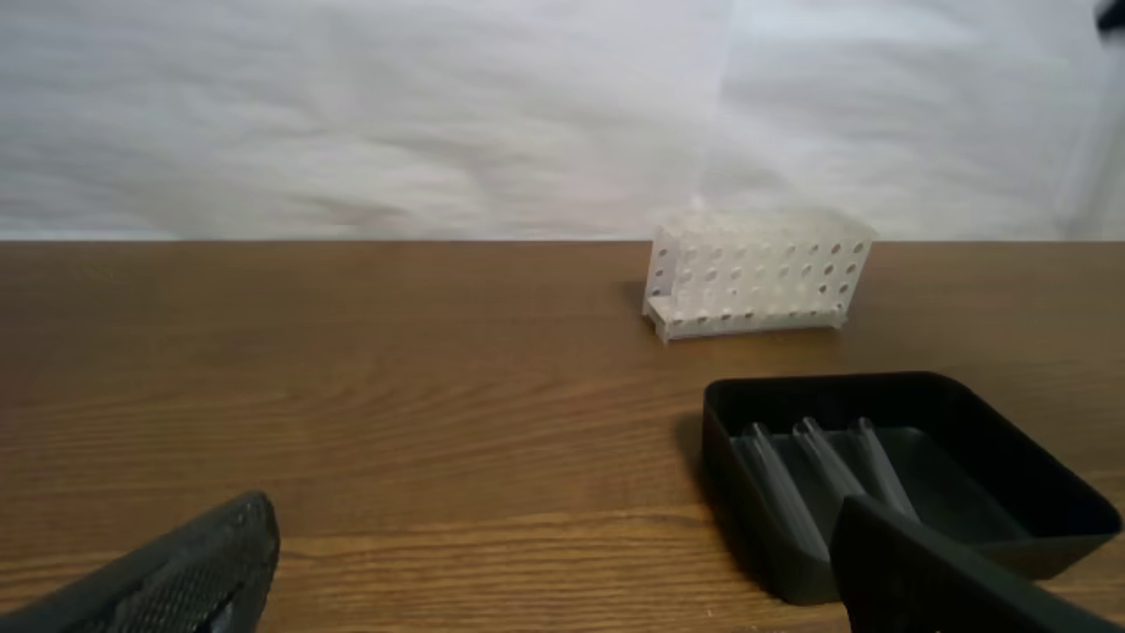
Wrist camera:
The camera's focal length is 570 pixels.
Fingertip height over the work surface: 174 millimetres
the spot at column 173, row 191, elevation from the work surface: 50 millimetres
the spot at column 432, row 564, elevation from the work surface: 0 millimetres
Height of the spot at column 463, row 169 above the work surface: 78 millimetres
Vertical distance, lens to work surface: 254 millimetres
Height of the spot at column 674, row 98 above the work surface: 157 millimetres
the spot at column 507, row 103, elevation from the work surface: 146 millimetres
